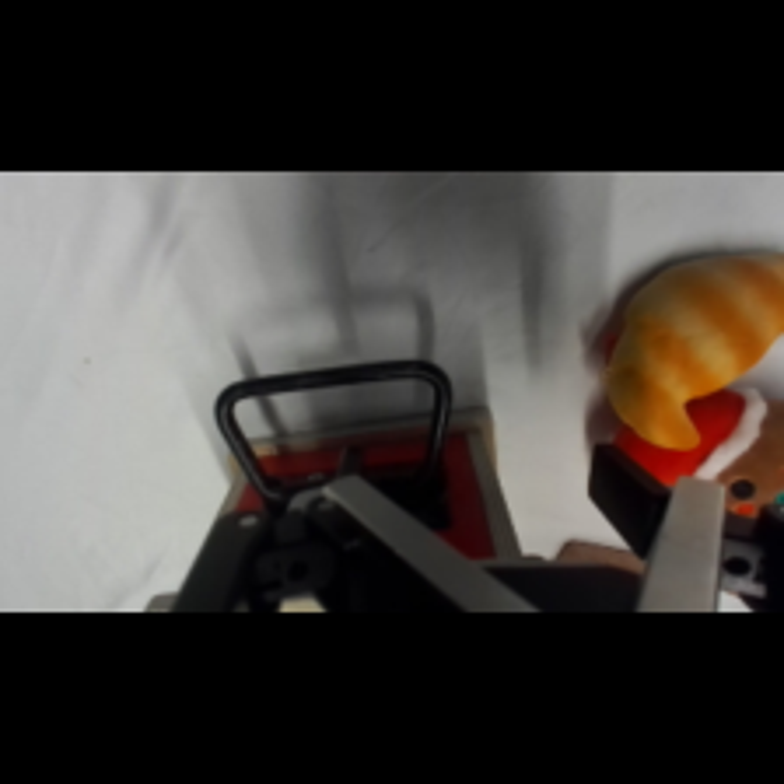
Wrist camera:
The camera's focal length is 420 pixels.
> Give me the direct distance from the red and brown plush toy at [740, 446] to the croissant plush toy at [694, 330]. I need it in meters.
0.061m.
